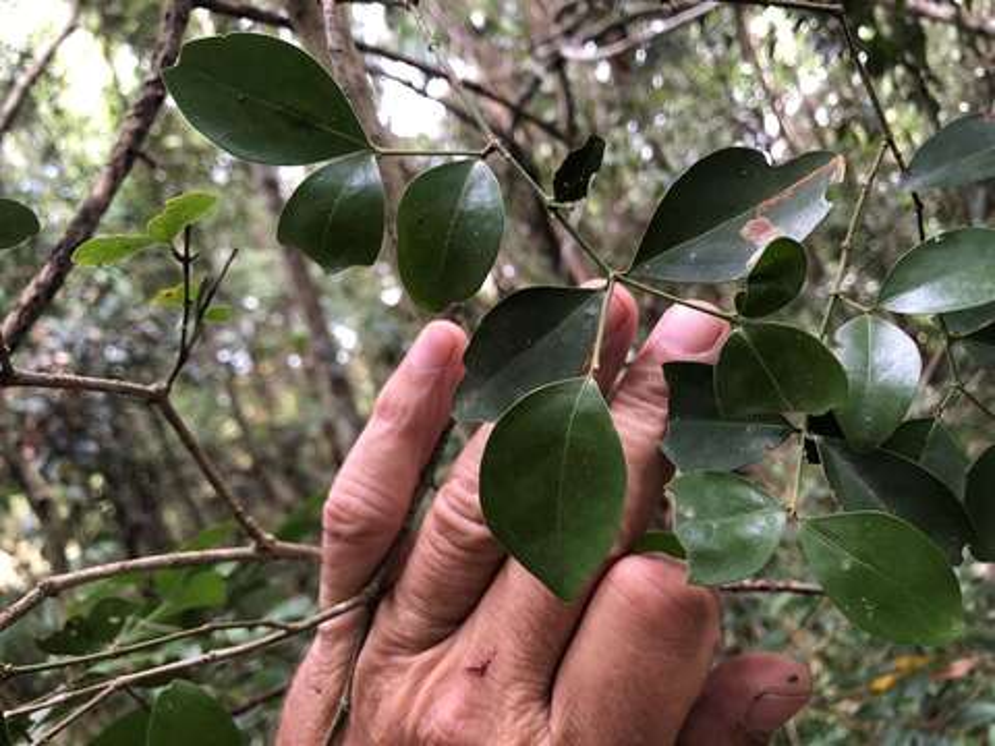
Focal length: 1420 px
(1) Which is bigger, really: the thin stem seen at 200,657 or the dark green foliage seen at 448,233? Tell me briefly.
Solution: the thin stem
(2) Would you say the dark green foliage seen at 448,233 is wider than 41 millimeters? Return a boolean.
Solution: false
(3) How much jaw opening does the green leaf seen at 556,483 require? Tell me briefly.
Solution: About 37 millimeters.
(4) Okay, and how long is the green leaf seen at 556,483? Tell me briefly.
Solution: Estimated 55 millimeters.
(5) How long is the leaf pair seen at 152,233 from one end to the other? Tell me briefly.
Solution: Roughly 47 millimeters.
